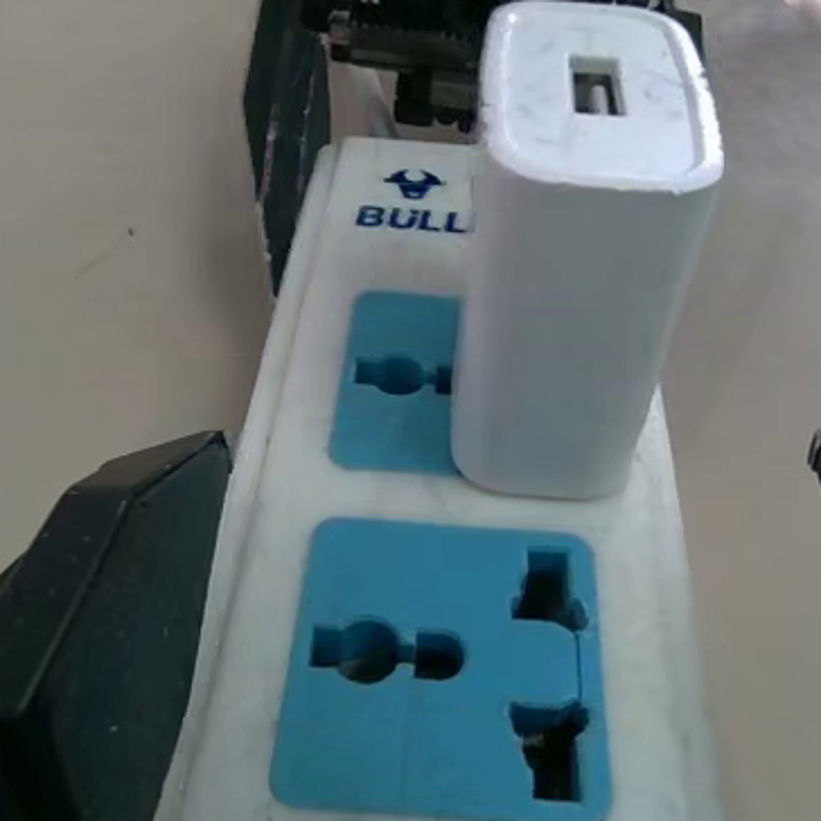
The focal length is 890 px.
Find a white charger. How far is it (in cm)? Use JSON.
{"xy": [583, 258], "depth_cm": 9.4}
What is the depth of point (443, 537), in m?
0.110
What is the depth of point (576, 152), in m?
0.091
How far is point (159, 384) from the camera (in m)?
0.185
